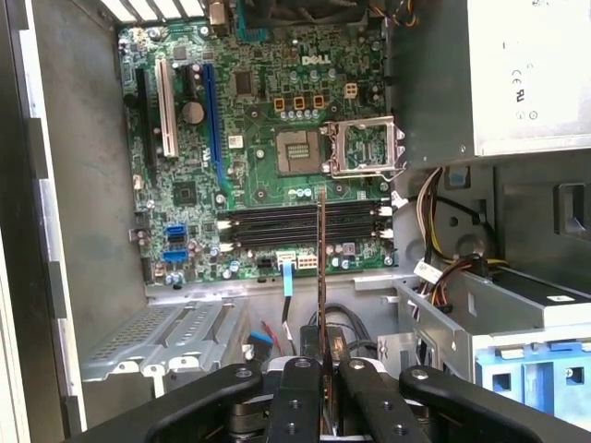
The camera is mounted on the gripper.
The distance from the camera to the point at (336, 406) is 115 millimetres.
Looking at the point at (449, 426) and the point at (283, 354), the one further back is the point at (283, 354).
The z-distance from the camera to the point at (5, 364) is 190 millimetres.
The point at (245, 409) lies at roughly 105 millimetres from the camera.
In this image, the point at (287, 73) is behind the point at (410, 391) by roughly 236 millimetres.
